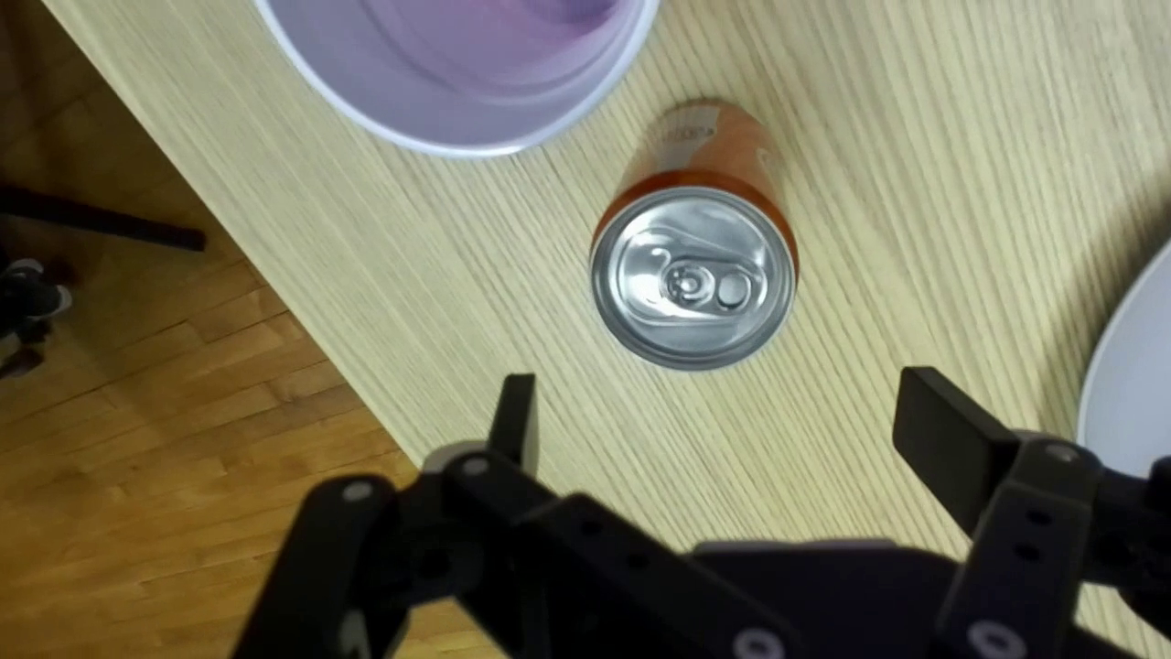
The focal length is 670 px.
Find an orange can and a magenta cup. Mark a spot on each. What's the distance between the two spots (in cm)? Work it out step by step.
Orange can: at (692, 262), depth ≈ 17.3 cm
Magenta cup: at (465, 76), depth ≈ 18.6 cm
Gap in the image plane ≈ 8.1 cm
Depth gap = 18.6 - 17.3 = 1.3 cm
Total distance = sqrt(gap in the image plane^2 + depth gap^2) = sqrt(8.1^2 + 1.3^2) = 8.2 cm
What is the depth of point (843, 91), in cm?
24.2
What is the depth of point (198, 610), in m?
1.774
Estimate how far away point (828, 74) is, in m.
0.240
